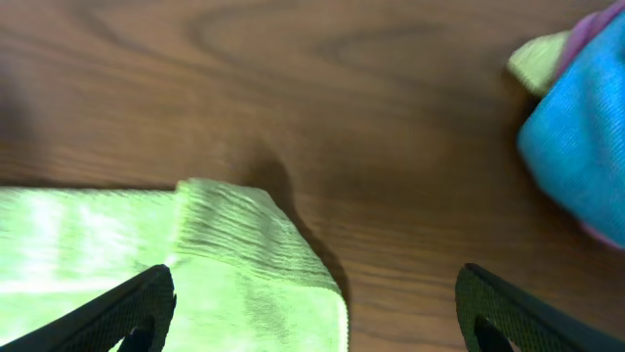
the green cloth at pixel [83, 238] forward separation from the jaw tips along the gripper's pointing direction: 9.5 centimeters
lens-to-blue cloth at pixel [571, 136] distance: 19.6 centimeters
the purple cloth at pixel [598, 20] along-axis distance ahead of gripper: 16.4 centimeters
fingertip line-up move for the blue cloth at pixel [571, 136]: right: 16.3 centimeters / up: 1.2 centimeters
